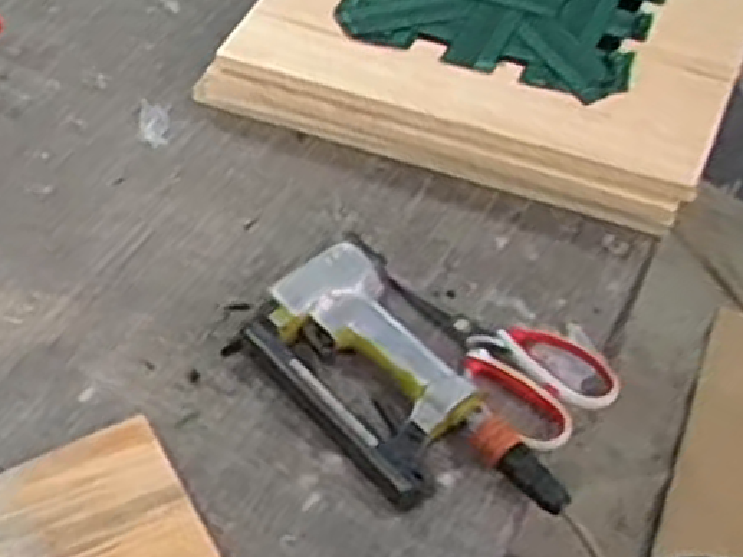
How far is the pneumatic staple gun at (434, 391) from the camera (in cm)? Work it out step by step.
Opposite edges: (289, 272), (560, 514)
True size ≈ 25.5 cm
Size in the image = √((560 - 289)² + (514 - 272)²) = 363 px
Focal length ≈ 1070 px
Distance from the camera = focal length × true size / size in the image = 1070 × 25.5 / 363 = 75.2 cm
